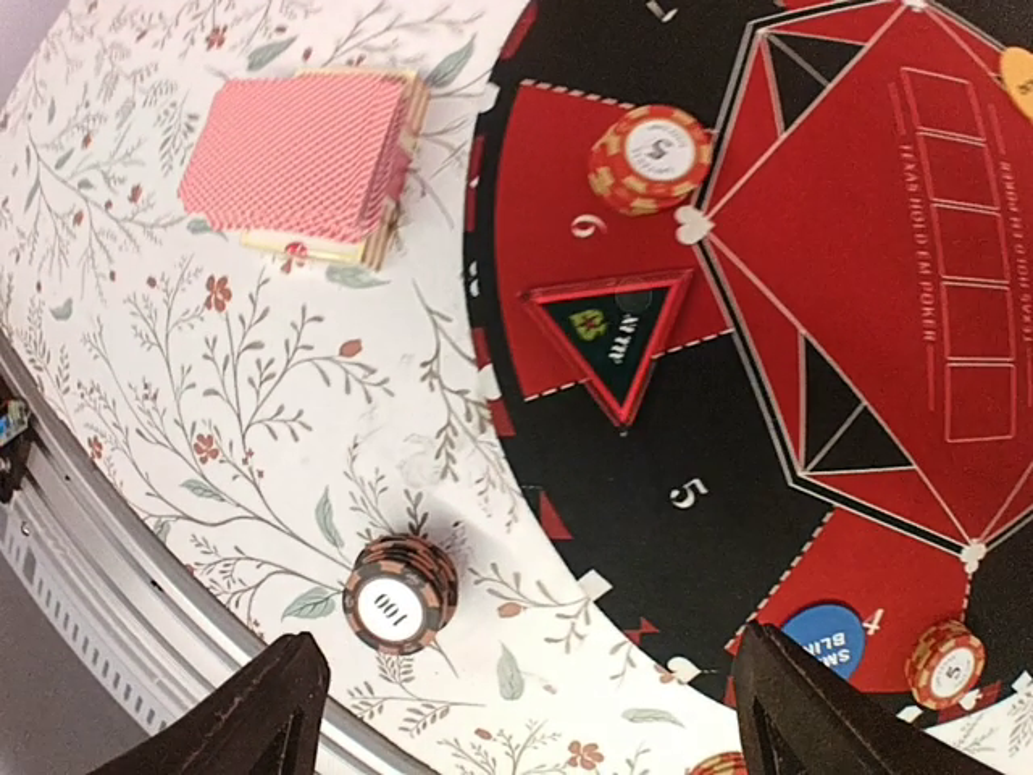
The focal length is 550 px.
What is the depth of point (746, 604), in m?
0.208
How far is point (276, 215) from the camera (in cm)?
20.1
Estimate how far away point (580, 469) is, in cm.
21.8
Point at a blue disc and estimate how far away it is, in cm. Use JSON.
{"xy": [830, 630], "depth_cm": 19.9}
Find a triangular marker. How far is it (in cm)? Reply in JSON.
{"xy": [610, 323], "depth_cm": 21.2}
